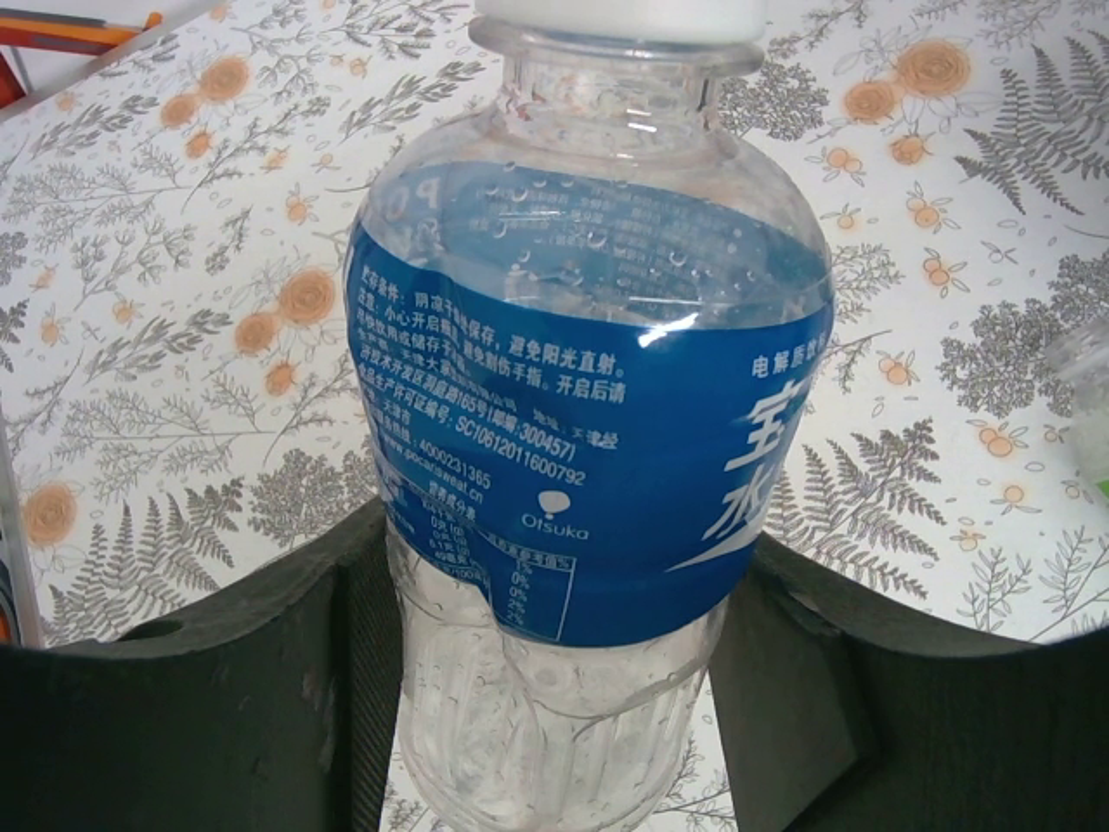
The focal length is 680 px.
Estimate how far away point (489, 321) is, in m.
0.07
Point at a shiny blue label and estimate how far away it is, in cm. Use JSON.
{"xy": [583, 467], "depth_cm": 7.7}
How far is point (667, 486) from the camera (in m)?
0.08
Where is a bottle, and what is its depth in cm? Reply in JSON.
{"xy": [591, 286], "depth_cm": 7.4}
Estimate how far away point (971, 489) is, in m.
0.34
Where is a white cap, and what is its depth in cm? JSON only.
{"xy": [642, 26], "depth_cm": 7.8}
